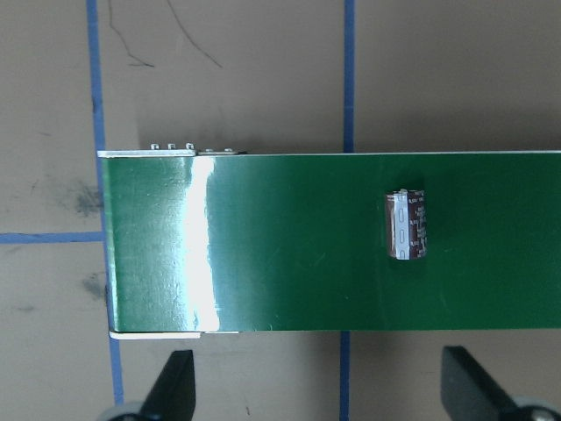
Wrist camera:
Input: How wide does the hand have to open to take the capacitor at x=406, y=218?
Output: 1.2 in
